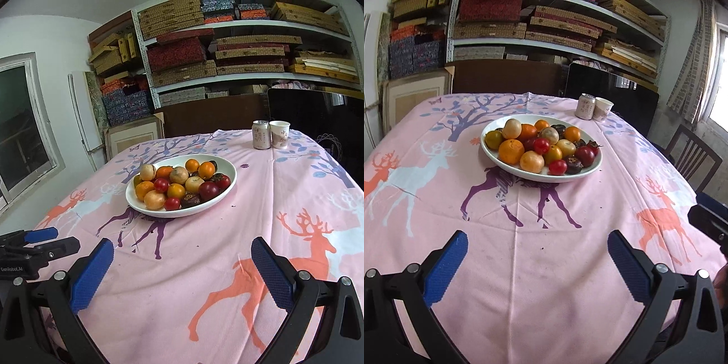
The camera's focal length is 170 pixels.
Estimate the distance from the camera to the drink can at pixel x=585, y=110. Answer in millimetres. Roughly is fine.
Roughly 579 mm.

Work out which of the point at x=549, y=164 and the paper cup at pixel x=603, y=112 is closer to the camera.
The point at x=549, y=164 is closer.

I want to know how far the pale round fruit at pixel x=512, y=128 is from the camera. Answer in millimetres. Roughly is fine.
The camera is 300 mm from the pale round fruit at pixel x=512, y=128.

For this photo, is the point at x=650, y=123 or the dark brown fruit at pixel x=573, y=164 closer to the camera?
The dark brown fruit at pixel x=573, y=164 is closer to the camera.

